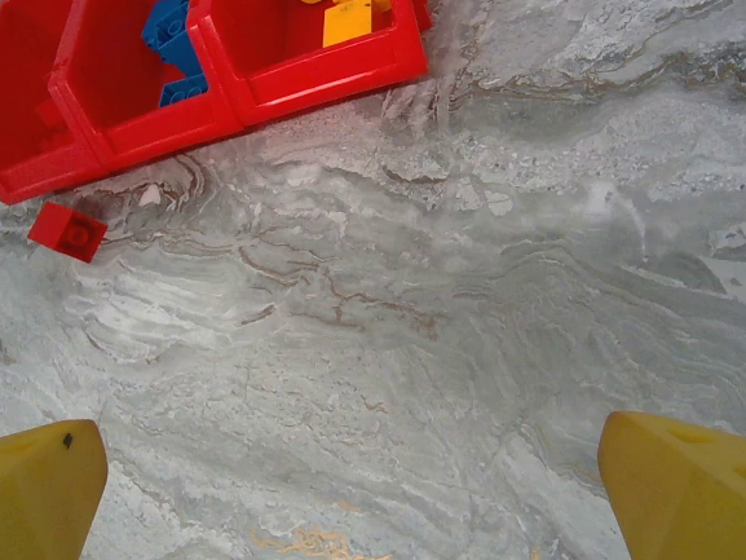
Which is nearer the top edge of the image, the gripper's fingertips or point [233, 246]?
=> Point [233, 246]
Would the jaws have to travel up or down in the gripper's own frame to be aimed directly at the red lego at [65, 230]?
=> Down
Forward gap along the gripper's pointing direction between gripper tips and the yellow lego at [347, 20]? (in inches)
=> 10.3 in
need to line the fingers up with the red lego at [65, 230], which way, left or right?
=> Left
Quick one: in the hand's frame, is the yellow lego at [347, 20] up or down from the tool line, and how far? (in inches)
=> Up: 2.7 in
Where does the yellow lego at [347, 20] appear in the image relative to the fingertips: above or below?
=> Above
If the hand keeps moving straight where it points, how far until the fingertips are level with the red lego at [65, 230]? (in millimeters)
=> 262 mm
